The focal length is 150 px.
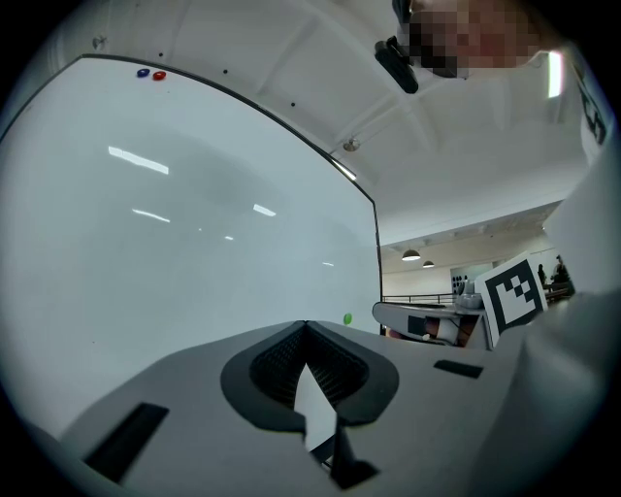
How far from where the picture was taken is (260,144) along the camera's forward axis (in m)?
0.251

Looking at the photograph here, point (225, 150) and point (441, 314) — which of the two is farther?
point (225, 150)

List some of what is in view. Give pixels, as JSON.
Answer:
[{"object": "blue magnet", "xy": [145, 74]}]

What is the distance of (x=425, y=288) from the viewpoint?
454.9cm

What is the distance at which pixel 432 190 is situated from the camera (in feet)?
6.362

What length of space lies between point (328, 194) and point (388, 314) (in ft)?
1.055

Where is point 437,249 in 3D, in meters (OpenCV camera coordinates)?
(4.563, 0.044, 4.292)

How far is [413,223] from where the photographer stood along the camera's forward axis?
2.183 m

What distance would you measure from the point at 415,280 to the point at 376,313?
248.02 inches

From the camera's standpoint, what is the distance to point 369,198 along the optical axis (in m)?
0.595

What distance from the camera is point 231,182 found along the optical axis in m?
0.206

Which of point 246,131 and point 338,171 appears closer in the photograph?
point 246,131

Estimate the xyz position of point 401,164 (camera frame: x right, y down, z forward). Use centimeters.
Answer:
(175.2, -161.9, 232.0)

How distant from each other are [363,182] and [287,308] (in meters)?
3.049

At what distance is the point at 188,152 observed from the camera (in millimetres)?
160

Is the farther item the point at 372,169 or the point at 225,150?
the point at 372,169

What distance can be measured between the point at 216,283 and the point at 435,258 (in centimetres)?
625.0

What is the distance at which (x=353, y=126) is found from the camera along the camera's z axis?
1777mm
